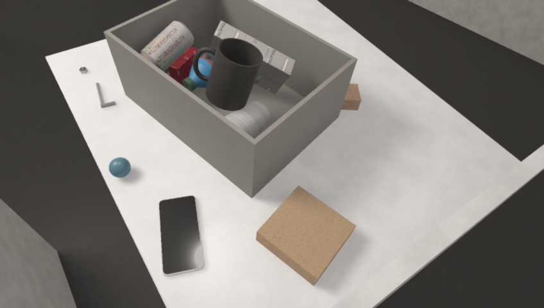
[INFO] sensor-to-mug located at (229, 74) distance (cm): 65.0
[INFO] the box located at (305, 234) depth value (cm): 61.9
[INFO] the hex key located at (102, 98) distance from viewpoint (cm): 81.2
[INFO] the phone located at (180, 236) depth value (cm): 63.1
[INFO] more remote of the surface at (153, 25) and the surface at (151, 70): surface at (153, 25)
